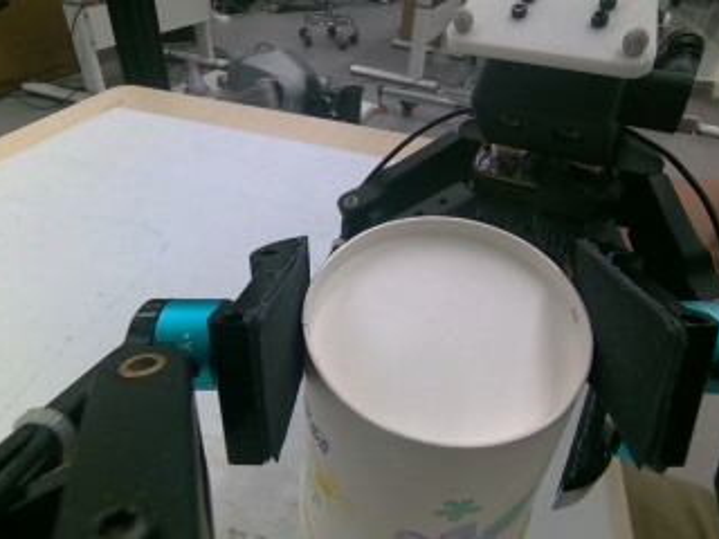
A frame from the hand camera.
| the point at (535, 214) depth from viewpoint | 16.2 cm |
| depth at the point at (702, 320) | 6.7 cm |
| lens-to-point at (634, 64) distance | 11.0 cm |
| real distance the point at (522, 41) to the point at (675, 120) | 5.2 cm |
